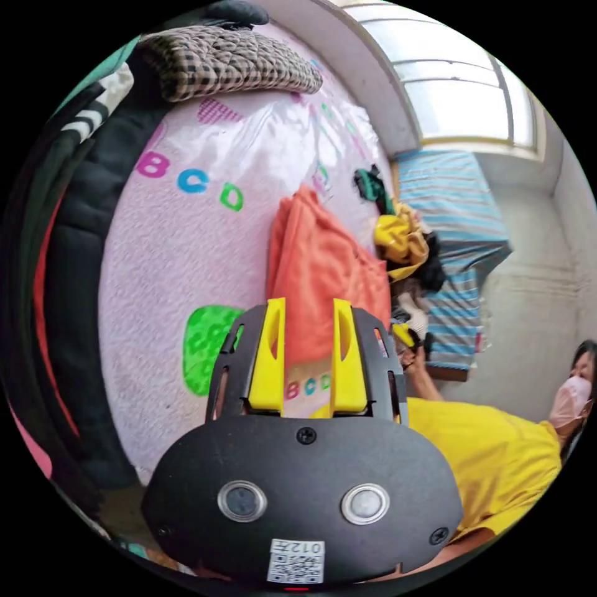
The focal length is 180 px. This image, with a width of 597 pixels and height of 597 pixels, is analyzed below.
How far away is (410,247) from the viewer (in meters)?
0.721

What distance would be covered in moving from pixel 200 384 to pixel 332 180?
1.967 ft

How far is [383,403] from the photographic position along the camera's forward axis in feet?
0.197

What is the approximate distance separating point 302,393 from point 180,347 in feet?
0.926

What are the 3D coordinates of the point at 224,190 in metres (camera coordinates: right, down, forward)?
(-0.106, -0.158, 0.202)

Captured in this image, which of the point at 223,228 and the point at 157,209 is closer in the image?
the point at 157,209

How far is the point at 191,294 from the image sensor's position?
0.582 ft

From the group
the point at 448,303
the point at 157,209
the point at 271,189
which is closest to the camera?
the point at 157,209

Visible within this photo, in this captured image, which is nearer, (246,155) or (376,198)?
(246,155)

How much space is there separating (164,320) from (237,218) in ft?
0.545

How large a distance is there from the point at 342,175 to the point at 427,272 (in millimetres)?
916

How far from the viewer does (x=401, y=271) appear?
2.405 feet

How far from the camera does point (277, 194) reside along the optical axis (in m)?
0.286

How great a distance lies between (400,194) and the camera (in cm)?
133.2

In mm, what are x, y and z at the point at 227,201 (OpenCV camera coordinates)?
(-101, -143, 208)

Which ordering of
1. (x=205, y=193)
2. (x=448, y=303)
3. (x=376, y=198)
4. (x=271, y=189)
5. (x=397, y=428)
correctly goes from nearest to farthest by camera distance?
(x=397, y=428) < (x=205, y=193) < (x=271, y=189) < (x=376, y=198) < (x=448, y=303)

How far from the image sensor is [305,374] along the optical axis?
0.365 metres

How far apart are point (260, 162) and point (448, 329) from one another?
153.9 centimetres

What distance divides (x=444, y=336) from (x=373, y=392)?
4.950 feet

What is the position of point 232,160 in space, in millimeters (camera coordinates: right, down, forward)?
(-104, -223, 206)

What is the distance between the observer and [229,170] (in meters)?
0.203

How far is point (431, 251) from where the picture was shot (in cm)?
90.8
